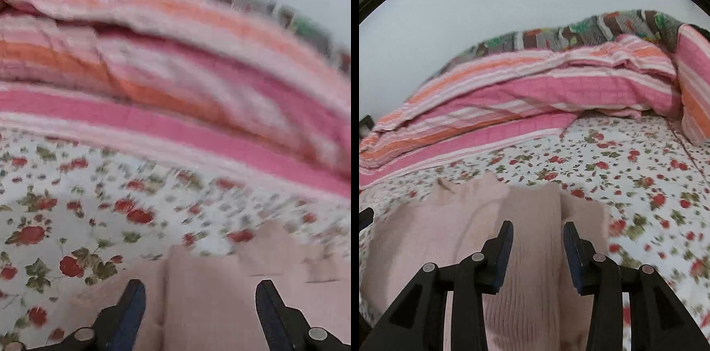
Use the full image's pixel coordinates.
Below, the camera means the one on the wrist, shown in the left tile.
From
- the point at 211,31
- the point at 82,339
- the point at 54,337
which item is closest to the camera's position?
the point at 82,339

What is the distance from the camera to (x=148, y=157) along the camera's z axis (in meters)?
0.319

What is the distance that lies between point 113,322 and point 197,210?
19.8 centimetres

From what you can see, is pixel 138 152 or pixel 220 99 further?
pixel 220 99

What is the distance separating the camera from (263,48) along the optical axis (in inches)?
13.15

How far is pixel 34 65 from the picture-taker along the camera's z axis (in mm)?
334

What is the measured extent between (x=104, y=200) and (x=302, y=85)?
0.327m

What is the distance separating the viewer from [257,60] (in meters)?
0.329

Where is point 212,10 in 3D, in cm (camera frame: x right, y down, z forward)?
(5.1, -27.3, 34.5)

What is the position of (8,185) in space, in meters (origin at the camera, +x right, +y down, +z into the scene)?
(-0.167, 0.002, 0.214)

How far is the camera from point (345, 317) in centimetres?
17.0

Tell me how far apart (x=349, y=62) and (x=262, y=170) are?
395 mm

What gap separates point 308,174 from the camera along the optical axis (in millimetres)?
392

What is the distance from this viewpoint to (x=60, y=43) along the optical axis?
12.54 inches

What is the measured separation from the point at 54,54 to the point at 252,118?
1.052 feet

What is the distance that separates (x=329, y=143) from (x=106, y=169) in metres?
0.354

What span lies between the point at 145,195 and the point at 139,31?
0.247m

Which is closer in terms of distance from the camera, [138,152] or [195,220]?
[195,220]

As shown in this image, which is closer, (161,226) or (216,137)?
(161,226)

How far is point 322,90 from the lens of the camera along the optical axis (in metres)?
0.345

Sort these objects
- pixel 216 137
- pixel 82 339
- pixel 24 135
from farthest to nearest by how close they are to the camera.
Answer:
pixel 216 137, pixel 24 135, pixel 82 339

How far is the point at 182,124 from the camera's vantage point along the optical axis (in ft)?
1.249

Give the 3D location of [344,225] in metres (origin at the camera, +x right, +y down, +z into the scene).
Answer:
(0.269, 0.070, 0.333)
